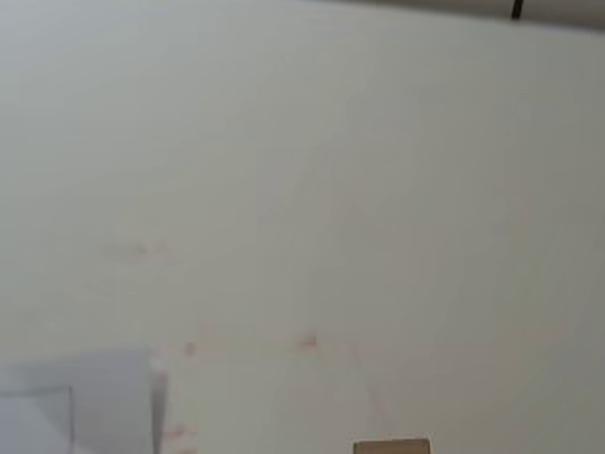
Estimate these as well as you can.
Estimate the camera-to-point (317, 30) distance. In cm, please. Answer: 37.8 cm
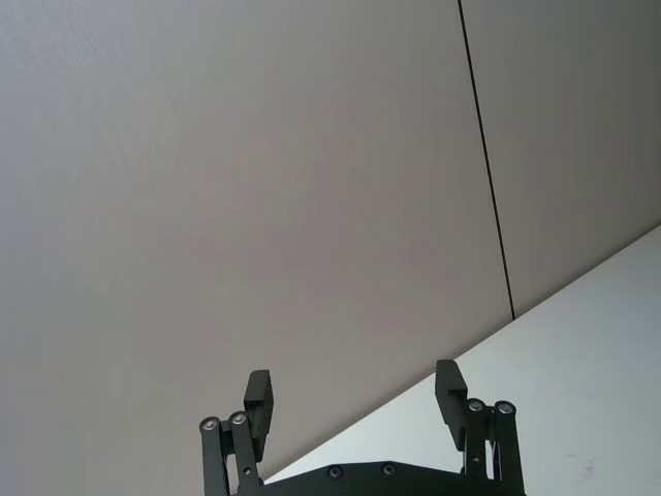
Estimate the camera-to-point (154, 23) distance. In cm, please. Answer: 30.2 cm
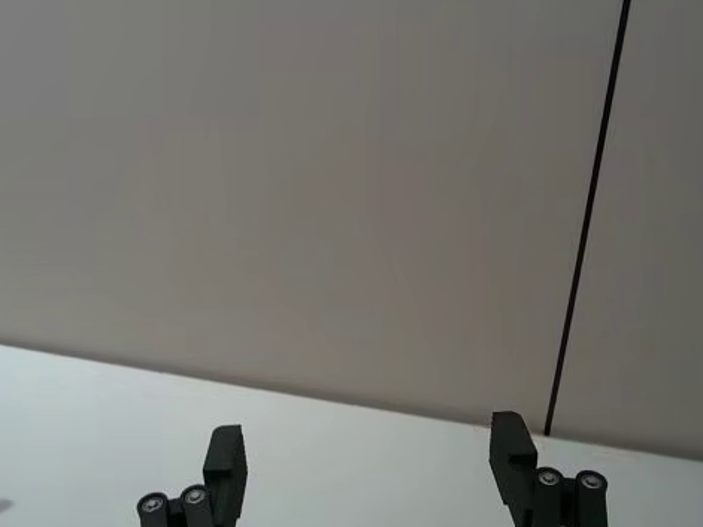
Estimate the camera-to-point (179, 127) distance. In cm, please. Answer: 42.4 cm
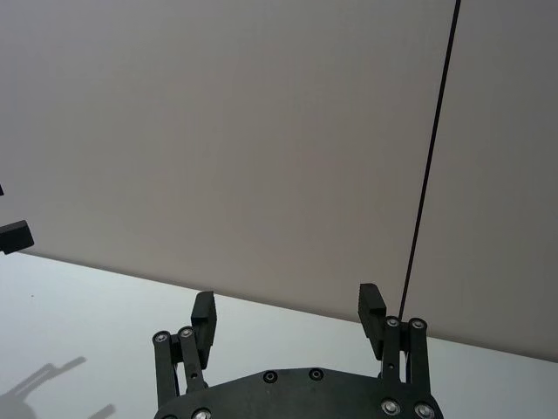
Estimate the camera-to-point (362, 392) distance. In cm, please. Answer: 9.5 cm
